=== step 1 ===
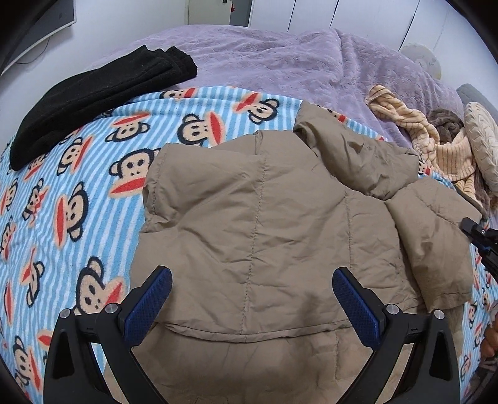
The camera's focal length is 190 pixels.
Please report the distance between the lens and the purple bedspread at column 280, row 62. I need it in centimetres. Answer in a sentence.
I'd say 41.4cm.
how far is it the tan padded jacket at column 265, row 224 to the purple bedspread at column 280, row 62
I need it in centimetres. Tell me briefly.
Around 50.6cm, point to point.
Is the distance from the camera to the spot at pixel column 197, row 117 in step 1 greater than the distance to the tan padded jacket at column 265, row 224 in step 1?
yep
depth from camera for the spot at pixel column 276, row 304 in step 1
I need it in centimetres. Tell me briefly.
Somewhere near 13.2cm.
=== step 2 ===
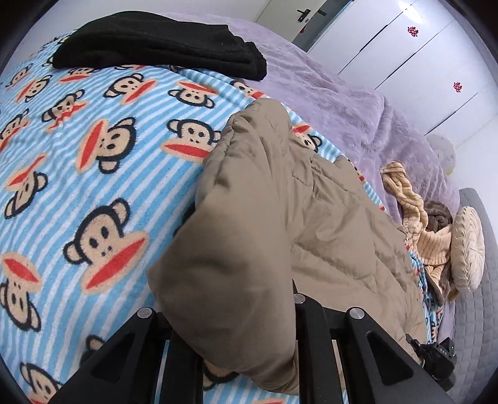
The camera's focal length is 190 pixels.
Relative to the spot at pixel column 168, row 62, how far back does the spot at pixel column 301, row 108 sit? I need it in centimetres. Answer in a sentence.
Depth difference is 15.7cm.
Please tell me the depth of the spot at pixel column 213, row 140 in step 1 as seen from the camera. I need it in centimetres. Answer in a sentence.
The spot at pixel column 213, row 140 in step 1 sits about 25.1cm away.
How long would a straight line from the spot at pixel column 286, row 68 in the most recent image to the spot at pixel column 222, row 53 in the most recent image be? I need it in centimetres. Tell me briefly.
Roughly 32.9cm in a straight line.
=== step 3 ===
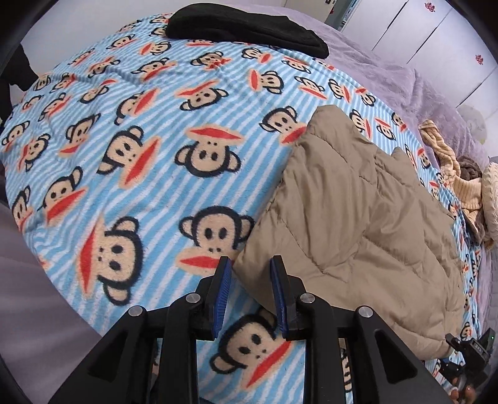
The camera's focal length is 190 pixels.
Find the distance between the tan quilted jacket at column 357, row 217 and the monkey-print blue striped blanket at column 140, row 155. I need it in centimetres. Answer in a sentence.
My estimate is 24.1cm.
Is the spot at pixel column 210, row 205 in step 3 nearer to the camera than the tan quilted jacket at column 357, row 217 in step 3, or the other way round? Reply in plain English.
The tan quilted jacket at column 357, row 217 in step 3, by the look of it.
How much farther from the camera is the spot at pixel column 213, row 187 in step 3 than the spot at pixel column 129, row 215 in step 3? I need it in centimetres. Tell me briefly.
Something like 4.4cm.
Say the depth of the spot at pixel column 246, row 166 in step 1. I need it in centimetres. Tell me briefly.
About 17.5cm from the camera.
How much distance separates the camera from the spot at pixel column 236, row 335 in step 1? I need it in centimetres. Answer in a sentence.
It's 12.2cm away.
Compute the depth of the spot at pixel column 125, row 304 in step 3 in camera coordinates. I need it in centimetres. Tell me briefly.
Close to 12.2cm.
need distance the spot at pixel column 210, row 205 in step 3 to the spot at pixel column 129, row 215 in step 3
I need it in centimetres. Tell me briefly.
Estimated: 8.4cm.
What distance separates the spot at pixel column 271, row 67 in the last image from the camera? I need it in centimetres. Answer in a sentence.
It's 30.8cm away.
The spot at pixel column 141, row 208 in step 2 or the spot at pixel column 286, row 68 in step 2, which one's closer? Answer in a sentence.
The spot at pixel column 141, row 208 in step 2 is nearer.
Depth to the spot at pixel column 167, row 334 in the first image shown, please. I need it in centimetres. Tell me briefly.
12.1cm from the camera.
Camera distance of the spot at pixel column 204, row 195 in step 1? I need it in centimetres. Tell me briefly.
Close to 16.0cm.
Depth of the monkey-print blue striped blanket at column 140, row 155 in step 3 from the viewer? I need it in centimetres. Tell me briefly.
Somewhere near 18.7cm.
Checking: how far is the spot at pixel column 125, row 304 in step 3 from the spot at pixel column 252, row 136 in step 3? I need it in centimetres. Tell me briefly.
Estimated: 23.5cm.
